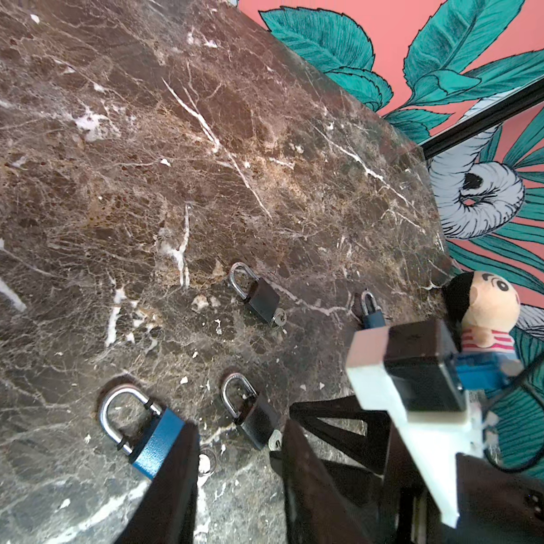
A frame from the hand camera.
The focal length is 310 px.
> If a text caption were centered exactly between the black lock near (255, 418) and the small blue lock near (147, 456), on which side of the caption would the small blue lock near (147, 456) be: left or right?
left
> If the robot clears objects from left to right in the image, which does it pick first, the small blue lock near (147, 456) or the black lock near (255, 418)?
the small blue lock
